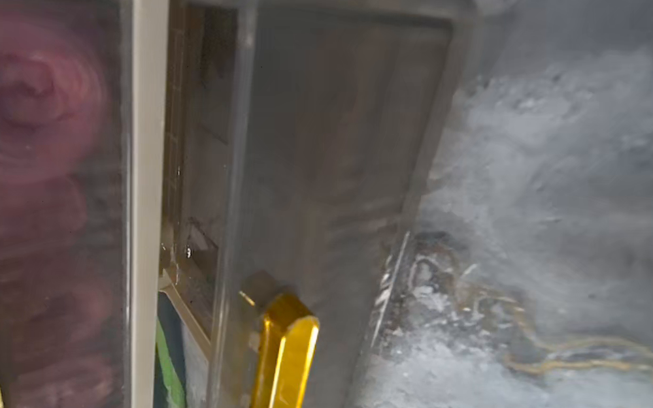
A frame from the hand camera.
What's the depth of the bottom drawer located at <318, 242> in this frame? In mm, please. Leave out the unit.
117
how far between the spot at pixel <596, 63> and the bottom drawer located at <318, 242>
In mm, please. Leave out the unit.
71
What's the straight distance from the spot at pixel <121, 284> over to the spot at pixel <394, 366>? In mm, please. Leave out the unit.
103
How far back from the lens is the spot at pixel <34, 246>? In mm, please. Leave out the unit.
97
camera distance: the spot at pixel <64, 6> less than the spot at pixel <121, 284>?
Yep
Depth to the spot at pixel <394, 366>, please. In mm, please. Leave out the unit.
166
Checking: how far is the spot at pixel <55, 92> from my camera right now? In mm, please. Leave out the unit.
87
